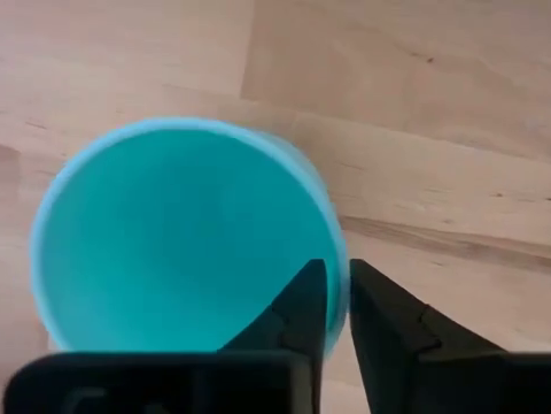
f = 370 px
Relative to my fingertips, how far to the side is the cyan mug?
left 2.4 inches
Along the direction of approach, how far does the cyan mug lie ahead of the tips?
2.0 inches
